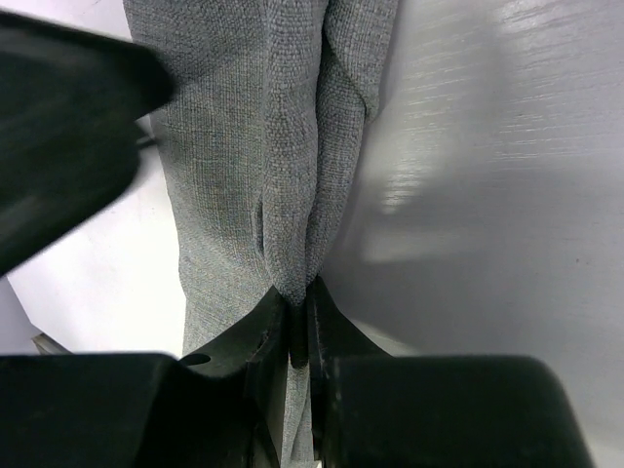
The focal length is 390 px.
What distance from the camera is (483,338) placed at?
112mm

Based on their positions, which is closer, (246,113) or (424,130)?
(424,130)

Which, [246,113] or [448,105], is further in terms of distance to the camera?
[246,113]

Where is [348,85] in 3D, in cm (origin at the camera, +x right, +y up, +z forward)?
(0.9, 3.9, 9.9)

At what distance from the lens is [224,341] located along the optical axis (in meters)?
0.086

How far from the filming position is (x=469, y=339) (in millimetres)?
115

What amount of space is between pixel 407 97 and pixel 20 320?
0.695 metres

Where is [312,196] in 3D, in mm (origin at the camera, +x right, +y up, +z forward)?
(0, 12, 113)

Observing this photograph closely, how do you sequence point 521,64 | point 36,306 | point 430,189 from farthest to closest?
point 36,306 → point 430,189 → point 521,64

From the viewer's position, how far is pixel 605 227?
0.083 meters

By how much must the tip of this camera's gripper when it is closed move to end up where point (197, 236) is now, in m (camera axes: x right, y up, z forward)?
(-0.041, 0.019, 0.005)

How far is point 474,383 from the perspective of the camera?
0.032m

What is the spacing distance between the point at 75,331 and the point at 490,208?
0.445 metres

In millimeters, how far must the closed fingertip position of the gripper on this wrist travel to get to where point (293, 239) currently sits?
38

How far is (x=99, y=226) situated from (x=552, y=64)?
0.261 metres

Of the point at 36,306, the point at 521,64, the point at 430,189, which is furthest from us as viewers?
the point at 36,306

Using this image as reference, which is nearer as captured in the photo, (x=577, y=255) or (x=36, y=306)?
(x=577, y=255)

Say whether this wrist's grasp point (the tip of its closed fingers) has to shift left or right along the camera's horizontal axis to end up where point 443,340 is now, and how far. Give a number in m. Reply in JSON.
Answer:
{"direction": "right", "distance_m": 0.046}

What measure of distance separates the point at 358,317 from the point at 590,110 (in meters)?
0.092

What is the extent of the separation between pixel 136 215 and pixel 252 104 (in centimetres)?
12.7

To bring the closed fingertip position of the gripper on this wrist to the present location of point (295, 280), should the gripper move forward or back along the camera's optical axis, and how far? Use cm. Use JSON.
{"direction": "back", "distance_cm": 2.5}

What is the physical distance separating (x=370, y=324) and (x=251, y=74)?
91 mm

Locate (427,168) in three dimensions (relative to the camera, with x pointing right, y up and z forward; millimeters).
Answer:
(30, 18, 102)

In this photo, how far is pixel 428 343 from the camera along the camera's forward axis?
0.409ft

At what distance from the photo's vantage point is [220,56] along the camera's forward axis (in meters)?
0.116

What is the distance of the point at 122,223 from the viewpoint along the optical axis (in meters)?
0.230

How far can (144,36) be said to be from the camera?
12.5 cm
